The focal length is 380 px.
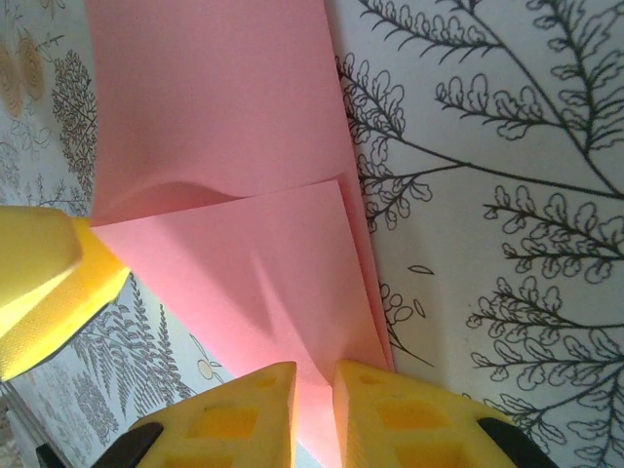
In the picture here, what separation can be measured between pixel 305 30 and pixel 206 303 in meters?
0.076

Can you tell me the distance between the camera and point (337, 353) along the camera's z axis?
0.089 meters

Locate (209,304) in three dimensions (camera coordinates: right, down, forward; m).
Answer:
(-0.031, 0.021, 0.110)

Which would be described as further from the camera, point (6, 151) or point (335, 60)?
point (6, 151)

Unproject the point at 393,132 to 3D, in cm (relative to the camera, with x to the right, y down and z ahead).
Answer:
(1.4, -1.8, 6.9)

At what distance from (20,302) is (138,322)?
8.5 cm

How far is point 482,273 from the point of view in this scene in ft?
0.213

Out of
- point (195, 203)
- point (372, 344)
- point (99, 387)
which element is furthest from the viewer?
point (99, 387)

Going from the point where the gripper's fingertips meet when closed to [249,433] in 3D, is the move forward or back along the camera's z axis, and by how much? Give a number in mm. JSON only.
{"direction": "back", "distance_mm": 23}

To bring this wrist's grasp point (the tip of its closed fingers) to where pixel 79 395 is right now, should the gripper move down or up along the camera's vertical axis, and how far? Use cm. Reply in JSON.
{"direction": "down", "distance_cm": 7.9}

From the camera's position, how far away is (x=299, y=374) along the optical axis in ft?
0.328

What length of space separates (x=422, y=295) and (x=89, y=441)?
316mm

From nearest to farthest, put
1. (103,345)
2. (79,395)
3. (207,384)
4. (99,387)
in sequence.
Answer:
1. (207,384)
2. (103,345)
3. (99,387)
4. (79,395)

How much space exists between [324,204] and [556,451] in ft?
0.200

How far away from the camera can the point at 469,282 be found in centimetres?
6.7

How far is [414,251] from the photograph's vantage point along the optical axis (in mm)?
72

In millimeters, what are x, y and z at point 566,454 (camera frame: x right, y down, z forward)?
(42, 37, 63)

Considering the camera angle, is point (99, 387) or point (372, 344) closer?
point (372, 344)

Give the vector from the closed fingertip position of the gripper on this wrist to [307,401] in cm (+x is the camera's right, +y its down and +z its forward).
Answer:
(-0.3, 0.9, 0.8)

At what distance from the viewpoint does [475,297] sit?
67mm

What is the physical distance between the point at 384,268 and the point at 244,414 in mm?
39

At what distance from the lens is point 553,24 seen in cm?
5.1

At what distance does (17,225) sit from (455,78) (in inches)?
3.73

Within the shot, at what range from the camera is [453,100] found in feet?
0.200

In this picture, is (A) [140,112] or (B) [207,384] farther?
(B) [207,384]

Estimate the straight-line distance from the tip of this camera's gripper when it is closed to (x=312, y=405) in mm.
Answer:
13

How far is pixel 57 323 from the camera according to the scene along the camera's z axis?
0.396ft
